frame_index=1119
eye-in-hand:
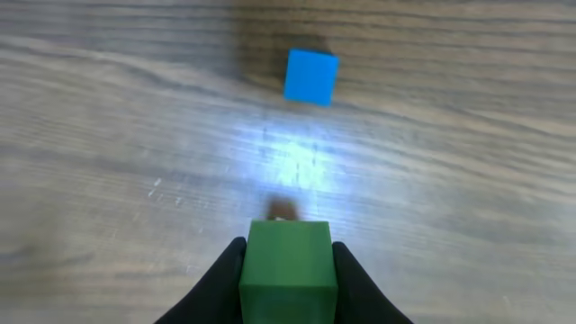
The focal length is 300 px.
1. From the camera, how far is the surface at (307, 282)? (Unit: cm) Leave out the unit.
7.4
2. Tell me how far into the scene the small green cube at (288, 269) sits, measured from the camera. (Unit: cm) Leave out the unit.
7.7
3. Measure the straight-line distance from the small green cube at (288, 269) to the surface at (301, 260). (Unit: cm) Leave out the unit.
0.5
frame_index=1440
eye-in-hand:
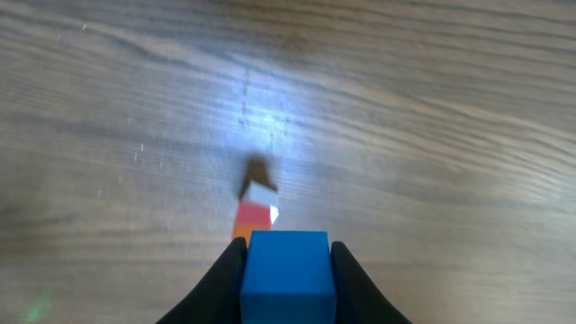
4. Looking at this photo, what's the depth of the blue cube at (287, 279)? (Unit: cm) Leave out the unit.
7.5
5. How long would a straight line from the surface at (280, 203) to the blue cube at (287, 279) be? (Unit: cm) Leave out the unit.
19.2
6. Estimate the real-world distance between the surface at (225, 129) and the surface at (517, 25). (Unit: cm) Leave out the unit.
22.6
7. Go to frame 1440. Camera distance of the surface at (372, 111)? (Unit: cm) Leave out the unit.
23.1
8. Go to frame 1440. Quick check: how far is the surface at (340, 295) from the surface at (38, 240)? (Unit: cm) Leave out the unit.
32.0
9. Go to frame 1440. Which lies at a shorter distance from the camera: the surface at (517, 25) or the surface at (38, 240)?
surface at (517, 25)
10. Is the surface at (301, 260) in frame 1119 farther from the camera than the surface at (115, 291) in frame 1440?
nope
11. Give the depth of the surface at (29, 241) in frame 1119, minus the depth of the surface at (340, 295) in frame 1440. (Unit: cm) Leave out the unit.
17.3
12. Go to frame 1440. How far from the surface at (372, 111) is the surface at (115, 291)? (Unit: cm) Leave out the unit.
31.4
